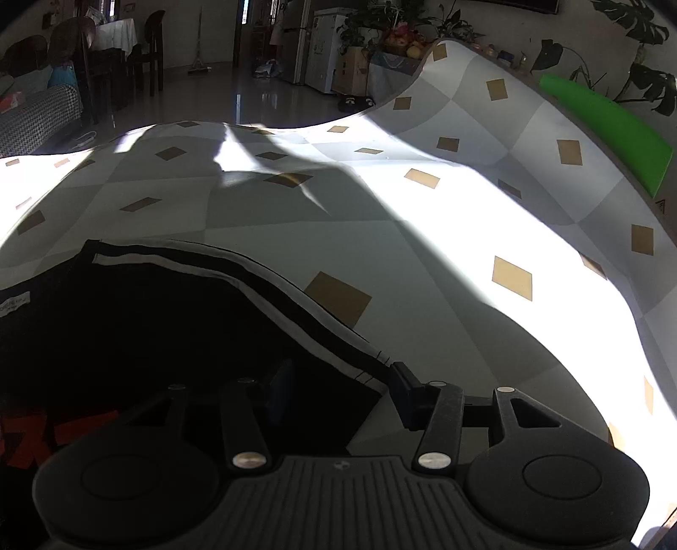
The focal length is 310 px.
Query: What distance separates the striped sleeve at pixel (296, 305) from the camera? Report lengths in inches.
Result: The striped sleeve at pixel (296, 305) sits about 7.1 in away.
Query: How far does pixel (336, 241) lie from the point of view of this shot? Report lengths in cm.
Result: 25.1 cm from the camera.
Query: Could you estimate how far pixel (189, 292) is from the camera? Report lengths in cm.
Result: 18.3 cm from the camera.
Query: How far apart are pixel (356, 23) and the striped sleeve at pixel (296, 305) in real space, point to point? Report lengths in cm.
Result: It's about 214.8 cm.
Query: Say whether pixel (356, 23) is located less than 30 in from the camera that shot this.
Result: No
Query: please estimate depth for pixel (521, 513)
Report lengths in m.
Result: 0.038 m, roughly.
